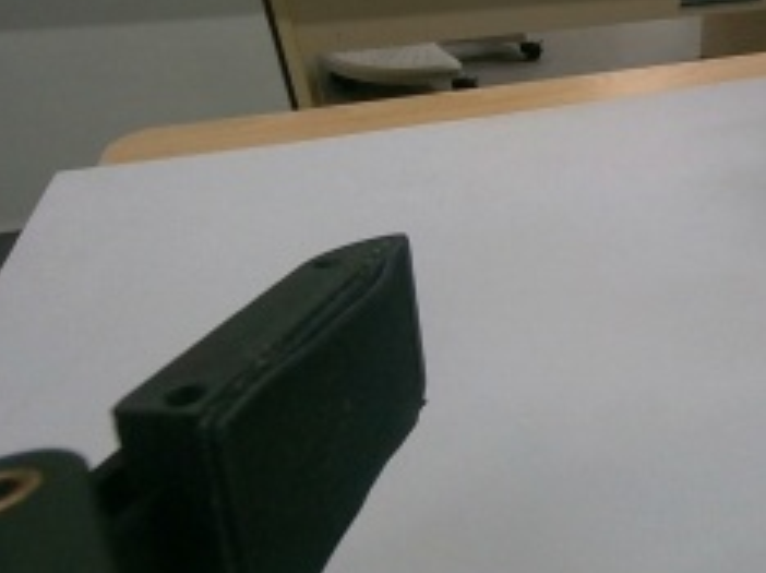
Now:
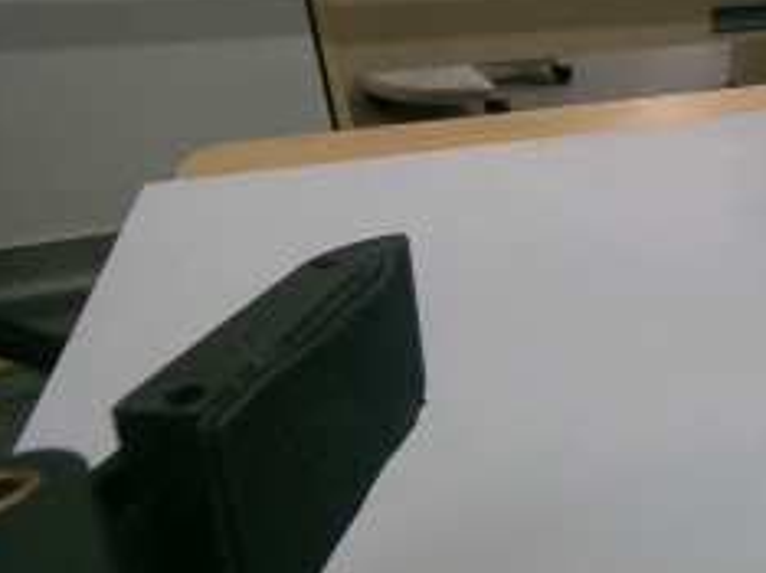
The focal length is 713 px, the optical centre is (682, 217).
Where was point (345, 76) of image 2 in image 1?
[304, 57]
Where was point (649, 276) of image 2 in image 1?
[593, 258]
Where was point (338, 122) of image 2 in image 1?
[298, 104]
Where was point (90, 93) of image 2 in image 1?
[30, 77]
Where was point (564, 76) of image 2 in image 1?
[534, 53]
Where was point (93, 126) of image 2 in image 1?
[36, 112]
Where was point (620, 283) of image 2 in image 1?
[561, 266]
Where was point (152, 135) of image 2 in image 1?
[101, 121]
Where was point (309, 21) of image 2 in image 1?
[262, 0]
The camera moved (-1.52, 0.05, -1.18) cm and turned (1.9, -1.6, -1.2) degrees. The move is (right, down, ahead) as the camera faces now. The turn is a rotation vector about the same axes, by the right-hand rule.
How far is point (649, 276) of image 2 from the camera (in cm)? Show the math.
In image 1: (593, 258)
Lens distortion: small
Without the rotation = (593, 258) rotated by (-1.9, 1.6, 1.2) degrees = (612, 280)
Parallax in x = 612 - 649 = -37 px
Pixels from centre = 612 - 682 = -70 px
Depth = (focal length * move right - pixels from centre * move ahead) / parallax = (713 * (-1.52) - (-70) * (-1.18)) / (-37) = (-1083.76 - 82.6) / (-37) = -1166.36 / (-37) = 31.5 cm
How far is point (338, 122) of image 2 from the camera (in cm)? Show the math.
In image 1: (298, 104)
Lens distortion: small
Without the rotation = (298, 104) rotated by (-1.9, 1.6, 1.2) degrees = (327, 122)
Parallax in x = 327 - 338 = -11 px
Pixels from centre = 327 - 682 = -355 px
Depth = (focal length * move right - pixels from centre * move ahead) / parallax = (713 * (-1.52) - (-355) * (-1.18)) / (-11) = (-1083.76 - 418.9) / (-11) = -1502.66 / (-11) = 136.6 cm
